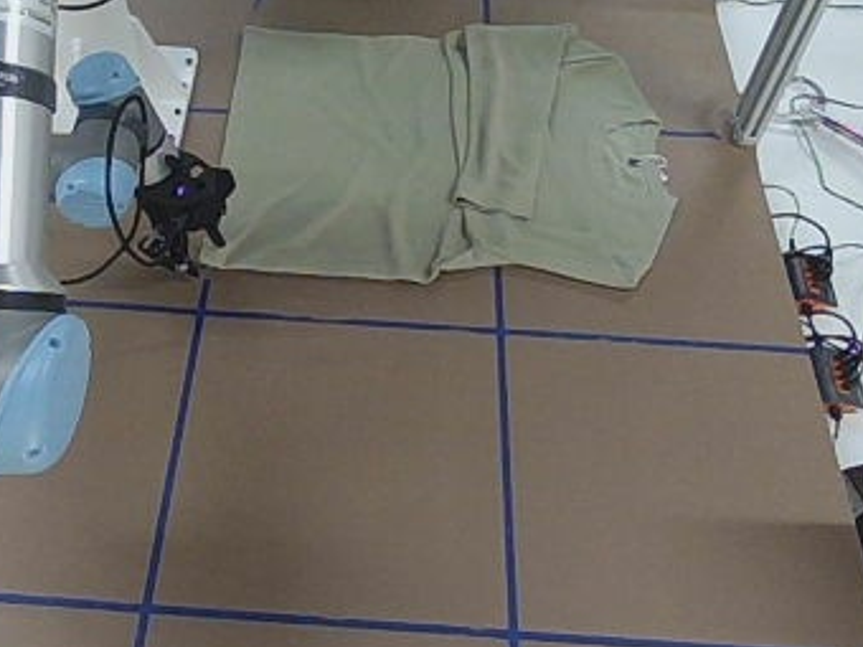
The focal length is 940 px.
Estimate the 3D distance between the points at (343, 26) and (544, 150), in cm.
42.9
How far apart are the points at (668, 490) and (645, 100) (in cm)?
68.7
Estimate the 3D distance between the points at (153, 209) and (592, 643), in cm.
71.1
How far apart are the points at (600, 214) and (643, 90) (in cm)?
28.9
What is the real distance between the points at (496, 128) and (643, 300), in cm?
37.1
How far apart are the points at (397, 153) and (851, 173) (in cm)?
77.1
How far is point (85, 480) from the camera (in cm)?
110.7
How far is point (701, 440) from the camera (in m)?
1.141
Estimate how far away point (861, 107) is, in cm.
164.0
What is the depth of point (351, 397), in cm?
117.8
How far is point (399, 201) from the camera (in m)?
1.357
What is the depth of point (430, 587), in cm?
103.4
